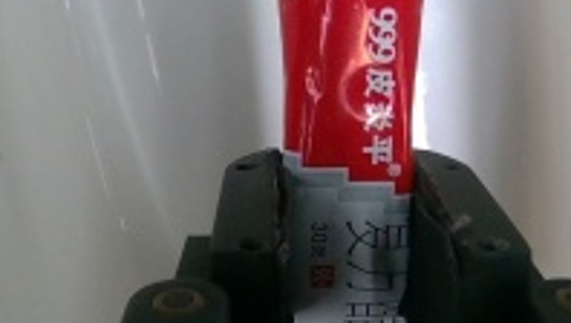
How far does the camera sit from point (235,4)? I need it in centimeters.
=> Its depth is about 21.2cm.
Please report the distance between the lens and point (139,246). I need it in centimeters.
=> Maybe 23.6cm.
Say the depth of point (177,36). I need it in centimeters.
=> Somewhere near 21.6cm.
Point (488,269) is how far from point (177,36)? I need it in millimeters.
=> Close to 163mm.
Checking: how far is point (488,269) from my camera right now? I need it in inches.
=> Maybe 3.0in.
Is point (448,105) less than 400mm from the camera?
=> yes
